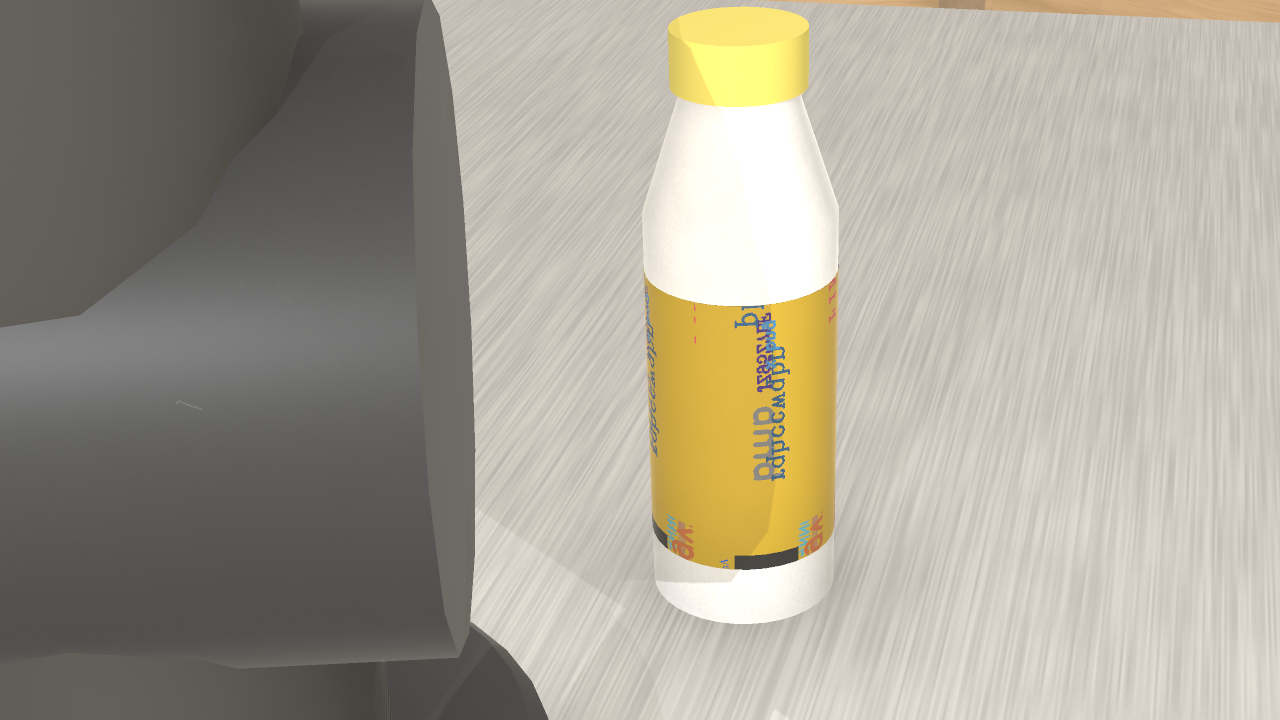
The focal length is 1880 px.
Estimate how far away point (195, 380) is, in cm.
25.5
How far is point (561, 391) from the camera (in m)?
0.551
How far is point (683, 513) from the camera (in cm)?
43.3
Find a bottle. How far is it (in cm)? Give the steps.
Location: (741, 325)
Edges: (645, 315), (837, 315)
Span in the image = 837 − 645 = 192 px
Actual span ≈ 4.3 cm
Distance = focal length × actual span ÷ span in the image = 1880 × 4.3 ÷ 192 = 42.1 cm
